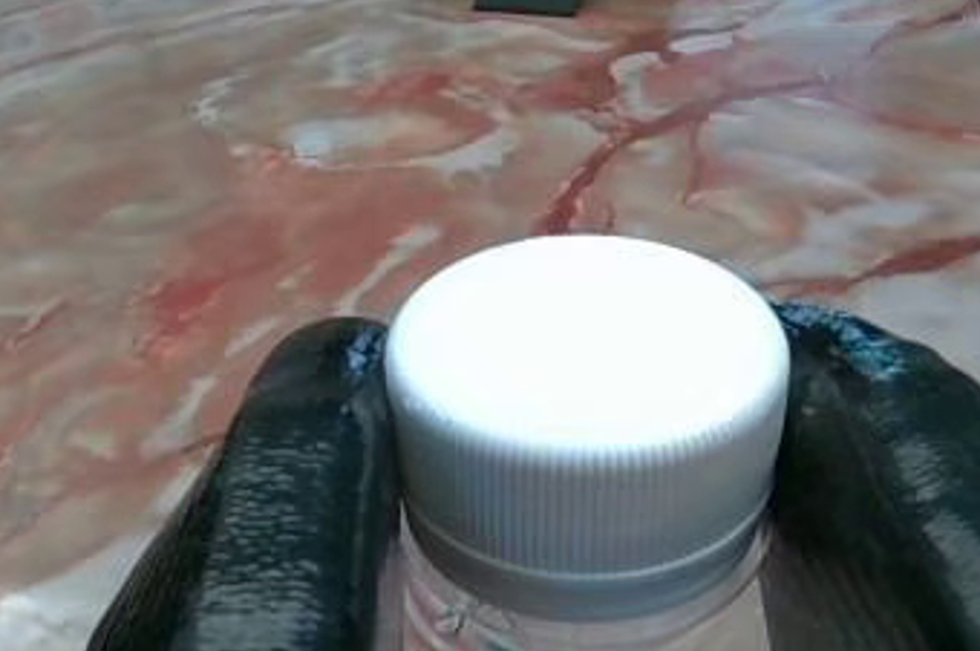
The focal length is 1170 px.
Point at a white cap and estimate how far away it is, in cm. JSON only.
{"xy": [586, 381], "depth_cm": 8.0}
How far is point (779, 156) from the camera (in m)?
0.40
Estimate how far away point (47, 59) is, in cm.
67.1
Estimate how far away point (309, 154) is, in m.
0.47
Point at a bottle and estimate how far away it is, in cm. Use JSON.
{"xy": [606, 603], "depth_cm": 8.2}
